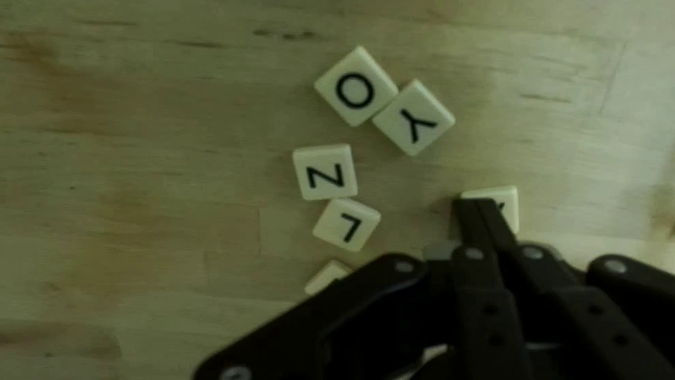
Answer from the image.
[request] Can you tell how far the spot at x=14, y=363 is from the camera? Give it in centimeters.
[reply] About 24.2 centimeters.
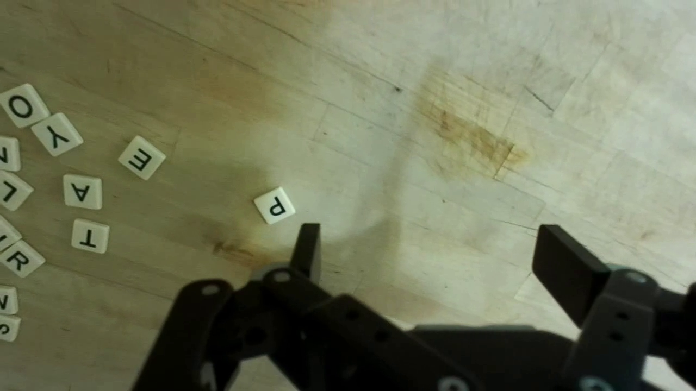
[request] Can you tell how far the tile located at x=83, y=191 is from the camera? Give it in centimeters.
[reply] About 22.8 centimeters.
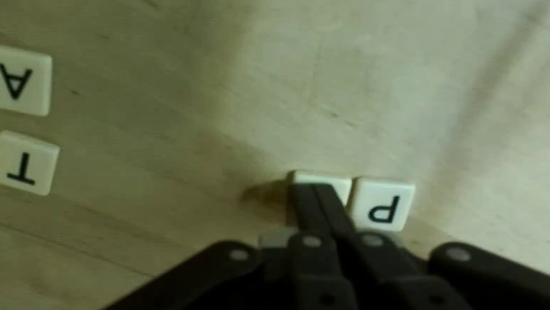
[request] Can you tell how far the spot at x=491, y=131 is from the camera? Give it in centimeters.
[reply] About 17.2 centimeters.
